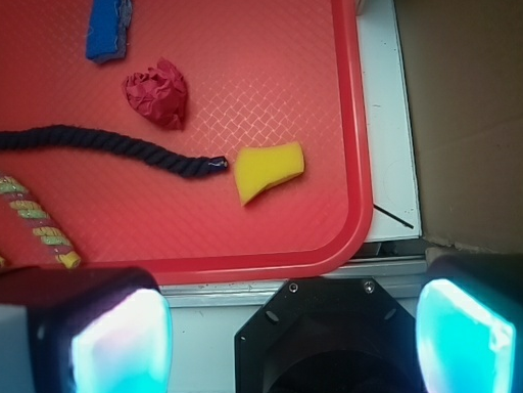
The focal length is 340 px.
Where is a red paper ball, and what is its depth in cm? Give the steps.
Pixel: (159, 94)
Opposite edges: (146, 71), (176, 129)
Size in the image = √((176 - 146)² + (129 - 71)²) = 65 px
True size ≈ 5.3 cm
Distance from the camera = focal length × true size / size in the image = 340 × 5.3 / 65 = 27.7 cm
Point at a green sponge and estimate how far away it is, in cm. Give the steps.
Pixel: (268, 169)
Opposite edges: (235, 181), (301, 146)
Size in the image = √((301 - 235)² + (181 - 146)²) = 75 px
True size ≈ 6.1 cm
Distance from the camera = focal length × true size / size in the image = 340 × 6.1 / 75 = 27.7 cm
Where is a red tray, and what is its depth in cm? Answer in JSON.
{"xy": [350, 70], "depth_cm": 28.8}
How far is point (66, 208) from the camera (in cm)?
29.4
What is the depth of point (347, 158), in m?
0.293
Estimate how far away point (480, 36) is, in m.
0.186
